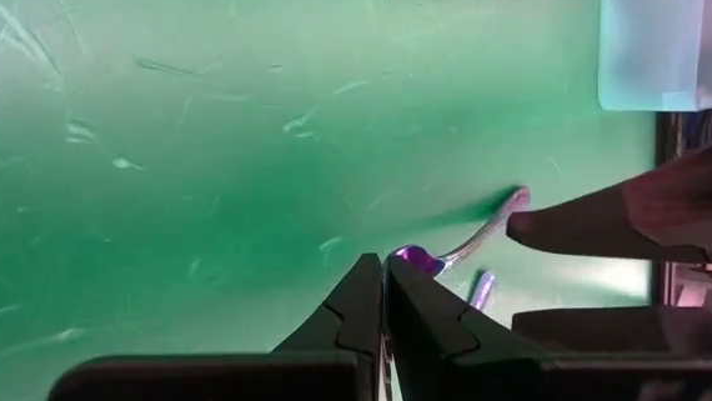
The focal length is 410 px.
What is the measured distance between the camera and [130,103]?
0.101 m

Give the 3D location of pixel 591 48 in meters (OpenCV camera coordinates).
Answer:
(0.200, -0.129, 0.346)

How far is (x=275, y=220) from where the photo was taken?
135 millimetres

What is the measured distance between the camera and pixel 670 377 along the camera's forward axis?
0.036 meters

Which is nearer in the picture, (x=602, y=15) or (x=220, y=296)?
(x=220, y=296)

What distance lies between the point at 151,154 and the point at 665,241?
0.465ft

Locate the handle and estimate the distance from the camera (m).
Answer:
(496, 220), 0.246 m

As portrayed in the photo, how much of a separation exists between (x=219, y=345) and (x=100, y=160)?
6.4 cm

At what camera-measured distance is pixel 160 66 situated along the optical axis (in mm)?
105

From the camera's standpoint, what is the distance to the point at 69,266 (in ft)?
0.309

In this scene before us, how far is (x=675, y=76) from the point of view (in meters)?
0.312

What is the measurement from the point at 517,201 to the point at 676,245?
155mm

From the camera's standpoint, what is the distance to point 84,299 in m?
0.097

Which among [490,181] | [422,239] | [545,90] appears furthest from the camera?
[545,90]

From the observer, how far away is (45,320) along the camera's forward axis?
0.301 ft

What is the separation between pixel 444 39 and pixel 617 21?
0.229 meters

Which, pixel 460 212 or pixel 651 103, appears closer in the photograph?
pixel 460 212

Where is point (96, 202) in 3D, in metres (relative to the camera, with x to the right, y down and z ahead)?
(-0.064, 0.001, 0.097)
